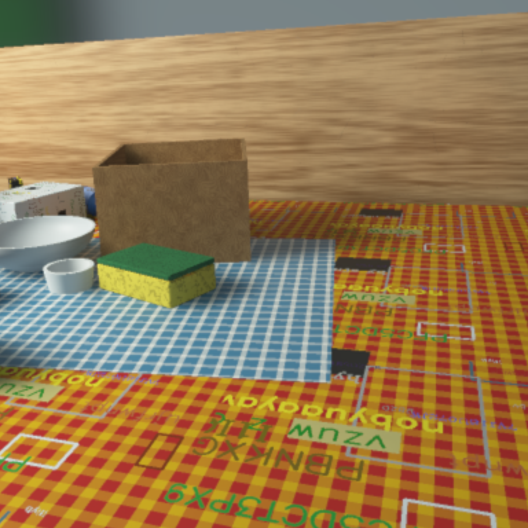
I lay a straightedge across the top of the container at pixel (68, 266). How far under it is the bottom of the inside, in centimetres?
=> 2
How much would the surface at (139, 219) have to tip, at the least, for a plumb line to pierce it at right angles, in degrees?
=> 90
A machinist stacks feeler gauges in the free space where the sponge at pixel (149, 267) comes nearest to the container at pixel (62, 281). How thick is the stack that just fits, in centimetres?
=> 1
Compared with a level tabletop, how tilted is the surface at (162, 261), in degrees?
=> 0
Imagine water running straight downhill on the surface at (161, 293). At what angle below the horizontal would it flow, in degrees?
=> 90
